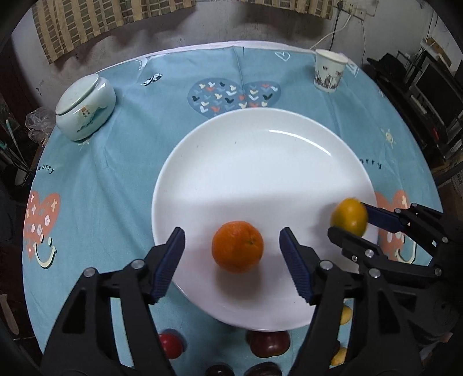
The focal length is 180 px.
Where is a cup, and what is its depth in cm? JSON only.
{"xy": [330, 71], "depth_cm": 25.7}
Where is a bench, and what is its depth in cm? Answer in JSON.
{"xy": [121, 185], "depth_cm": 20.0}
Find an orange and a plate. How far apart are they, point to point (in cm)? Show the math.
Orange: at (237, 246), depth ≈ 13.1 cm
Plate: at (260, 162), depth ≈ 21.6 cm
Offset in the image plane ≈ 8.1 cm
Depth offset = 21.6 - 13.1 = 8.5 cm
Straight-line distance = sqrt(offset in the image plane^2 + depth offset^2) = sqrt(8.1^2 + 8.5^2) = 11.7 cm
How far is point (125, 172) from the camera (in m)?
0.211
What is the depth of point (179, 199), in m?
0.183
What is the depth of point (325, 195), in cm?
19.7
